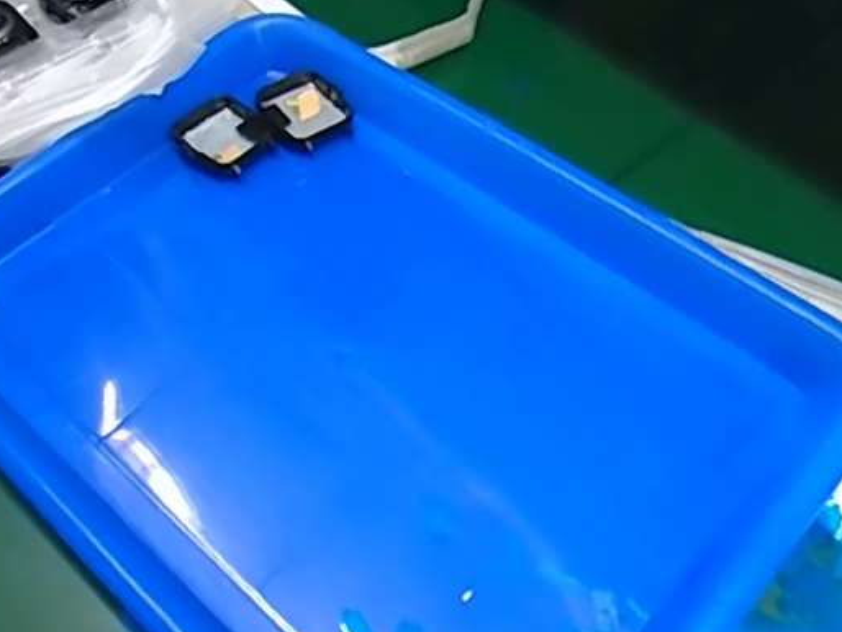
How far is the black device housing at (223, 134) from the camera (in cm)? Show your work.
Edges: (192, 158), (254, 109)
Real span ≈ 3.9 cm
Apparent span = √((254 − 192)² + (158 − 109)²) = 79 px
Focal length ≈ 940 px
Depth = focal length × real span / apparent span = 940 × 3.9 / 79 = 46.4 cm
